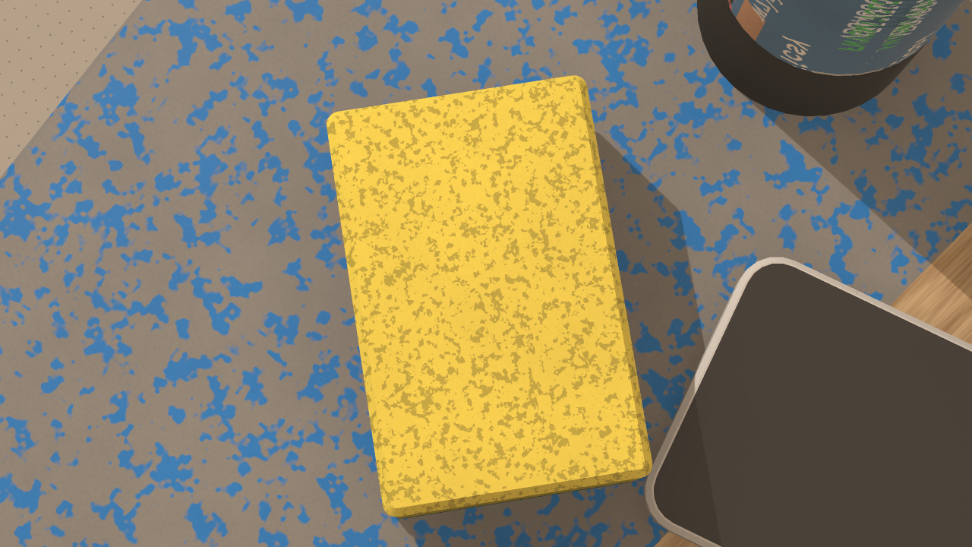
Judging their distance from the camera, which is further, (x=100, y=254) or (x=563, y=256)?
(x=100, y=254)

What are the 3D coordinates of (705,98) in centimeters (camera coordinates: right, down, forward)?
(5.9, -4.7, 45.3)

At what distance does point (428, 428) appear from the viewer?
0.405m

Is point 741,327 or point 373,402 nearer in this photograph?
point 373,402

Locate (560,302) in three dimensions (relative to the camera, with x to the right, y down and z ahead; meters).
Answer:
(0.018, 0.007, 0.410)

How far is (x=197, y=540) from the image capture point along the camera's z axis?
434 millimetres

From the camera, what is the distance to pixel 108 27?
4.114 feet

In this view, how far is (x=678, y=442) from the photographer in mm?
430

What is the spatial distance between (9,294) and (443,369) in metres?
0.122

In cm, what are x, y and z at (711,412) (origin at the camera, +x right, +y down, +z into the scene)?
(5.7, 3.5, 43.1)

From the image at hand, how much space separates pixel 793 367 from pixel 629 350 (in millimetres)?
50

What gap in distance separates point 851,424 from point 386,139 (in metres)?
0.138

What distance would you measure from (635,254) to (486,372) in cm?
6.2

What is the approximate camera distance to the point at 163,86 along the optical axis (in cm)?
45.3

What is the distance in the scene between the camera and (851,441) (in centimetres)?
43.0

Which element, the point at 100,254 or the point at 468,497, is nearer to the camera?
the point at 468,497

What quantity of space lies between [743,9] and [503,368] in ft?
0.339

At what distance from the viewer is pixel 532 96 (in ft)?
1.372

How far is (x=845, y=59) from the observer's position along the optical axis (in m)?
0.399

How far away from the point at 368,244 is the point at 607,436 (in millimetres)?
74

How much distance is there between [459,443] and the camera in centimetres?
40.5
